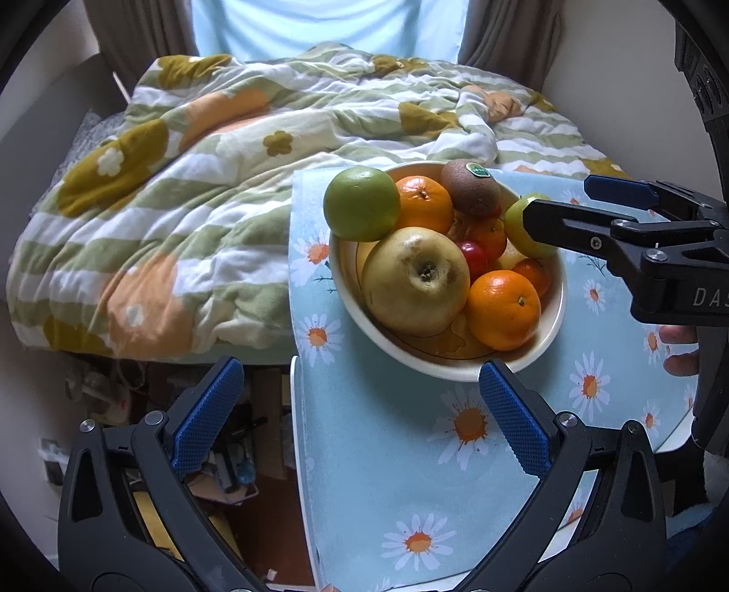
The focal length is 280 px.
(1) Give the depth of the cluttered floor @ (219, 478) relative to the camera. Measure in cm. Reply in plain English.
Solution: Around 48.6 cm.
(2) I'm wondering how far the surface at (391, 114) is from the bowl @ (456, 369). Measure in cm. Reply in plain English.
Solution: Somewhere around 62.5 cm.
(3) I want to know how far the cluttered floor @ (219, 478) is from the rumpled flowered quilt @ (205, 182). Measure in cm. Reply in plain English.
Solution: Somewhere around 69.1 cm.
